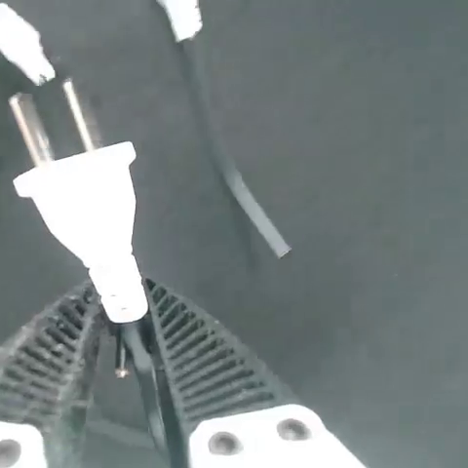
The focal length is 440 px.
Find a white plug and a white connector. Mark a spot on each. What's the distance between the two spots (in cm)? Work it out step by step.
White plug: pixel (2, 28), depth: about 21.2 cm
White connector: pixel (181, 29), depth: about 23.1 cm
Difference across the image: about 8.7 cm
Depth difference = 23.1 - 21.2 = 1.9 cm
Distance = sqrt(difference across the image^2 + depth difference^2) = sqrt(8.7^2 + 1.9^2) = 8.9 cm
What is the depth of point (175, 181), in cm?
24.4
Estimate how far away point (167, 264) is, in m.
0.246
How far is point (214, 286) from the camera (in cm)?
25.4
